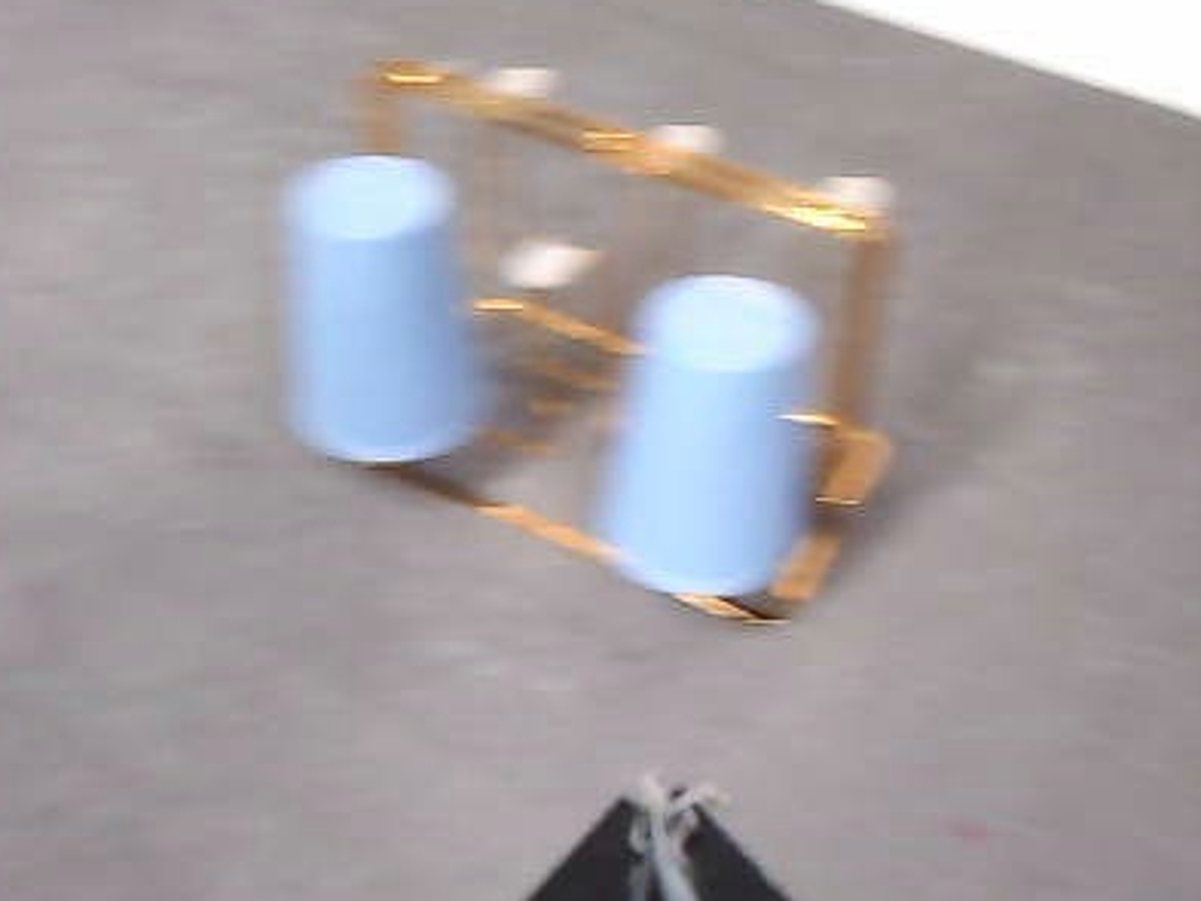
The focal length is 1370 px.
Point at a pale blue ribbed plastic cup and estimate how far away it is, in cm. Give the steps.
Position in the image: (383, 355)
Opposite edges: (383, 156), (389, 458)
Apparent span = √((389 − 383)² + (458 − 156)²) = 302 px
True span ≈ 12.1 cm
Depth = focal length × true span / apparent span = 1370 × 12.1 / 302 = 54.9 cm
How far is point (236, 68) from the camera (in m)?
0.837
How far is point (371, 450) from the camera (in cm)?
57.4
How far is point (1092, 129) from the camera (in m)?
0.824
